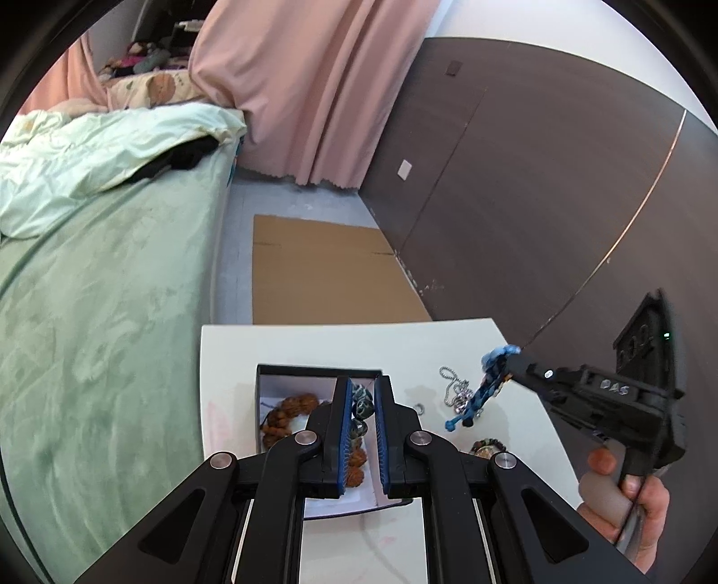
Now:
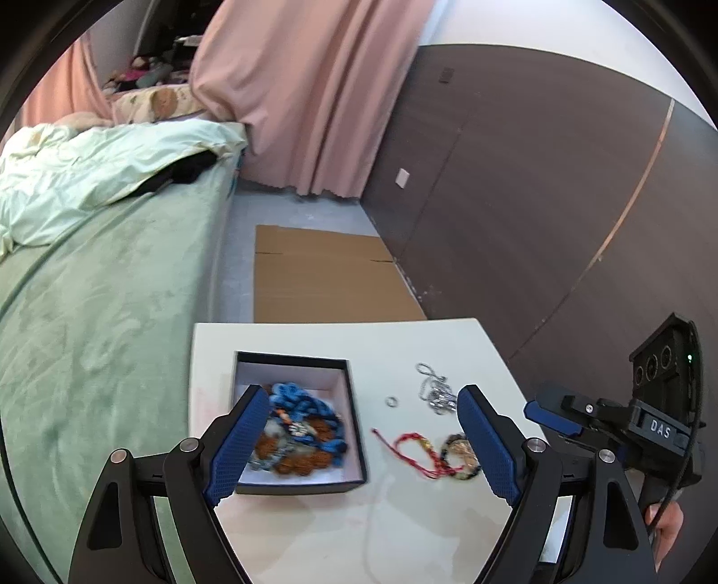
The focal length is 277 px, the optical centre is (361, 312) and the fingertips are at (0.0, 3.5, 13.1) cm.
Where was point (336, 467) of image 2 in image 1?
[367, 484]
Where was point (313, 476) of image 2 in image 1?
[344, 496]
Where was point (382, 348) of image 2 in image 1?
[404, 352]
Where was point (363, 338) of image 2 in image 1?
[384, 342]
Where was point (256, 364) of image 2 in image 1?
[280, 376]
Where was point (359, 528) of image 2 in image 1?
[393, 544]
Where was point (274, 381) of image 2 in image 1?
[300, 392]
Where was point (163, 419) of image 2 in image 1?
[171, 439]
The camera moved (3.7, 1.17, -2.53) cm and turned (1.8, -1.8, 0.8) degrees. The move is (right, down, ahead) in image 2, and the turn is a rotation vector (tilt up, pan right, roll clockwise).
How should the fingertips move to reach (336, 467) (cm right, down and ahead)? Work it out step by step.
Same point in image 1: (367, 484)
Lens distortion: too large to triangulate
Estimated depth ≈ 22.4 cm
Right of the camera ≈ -2.2 cm
Down from the camera ≈ 14.2 cm
Offset = (right, down, depth) - fingertips = (-2.2, 14.2, 22.4) - (0.0, 3.5, 13.1) = (-2.2, 10.7, 9.3) cm
If I closed now, would that point be between the fingertips? no
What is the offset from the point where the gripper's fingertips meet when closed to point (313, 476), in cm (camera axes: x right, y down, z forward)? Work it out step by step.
Same point in image 1: (344, 496)
Lens distortion: too large to triangulate
Estimated depth ≈ 21.0 cm
Right of the camera ≈ -4.2 cm
Down from the camera ≈ 14.5 cm
Offset = (right, down, depth) - fingertips = (-4.2, 14.5, 21.0) - (0.0, 3.5, 13.1) = (-4.2, 11.0, 7.9) cm
If I closed now, would that point be between the fingertips? no
